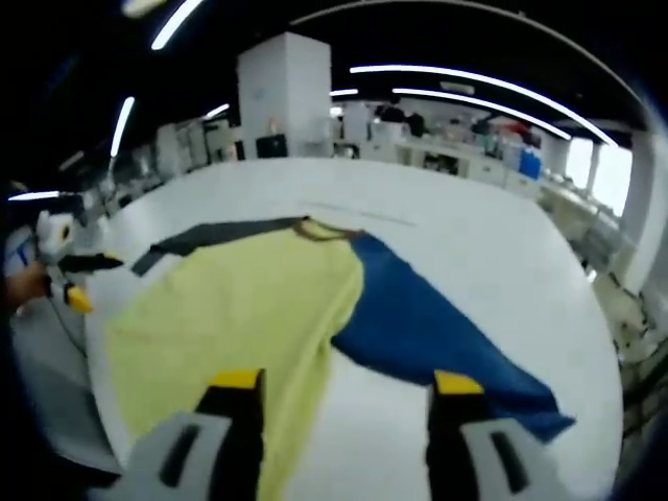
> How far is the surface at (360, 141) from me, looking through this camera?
2098 millimeters
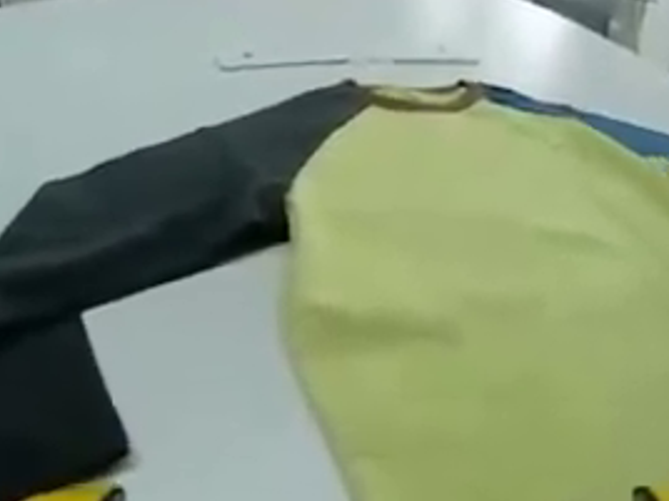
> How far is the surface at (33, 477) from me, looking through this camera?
156 millimeters
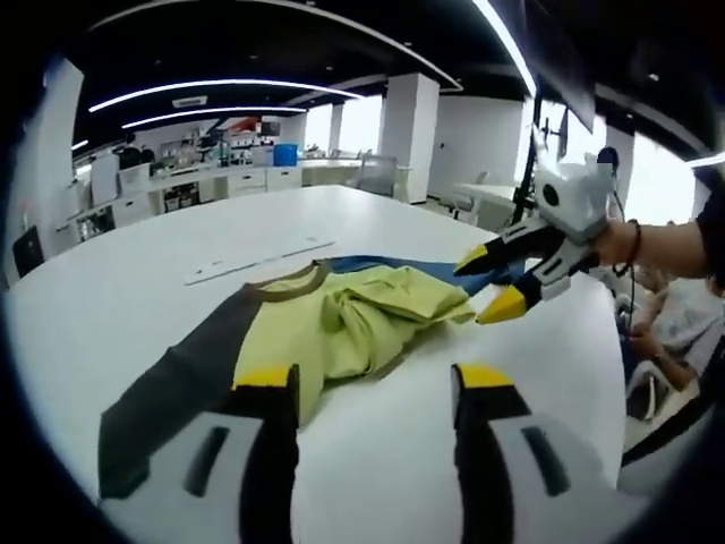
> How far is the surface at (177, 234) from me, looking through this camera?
457 millimeters
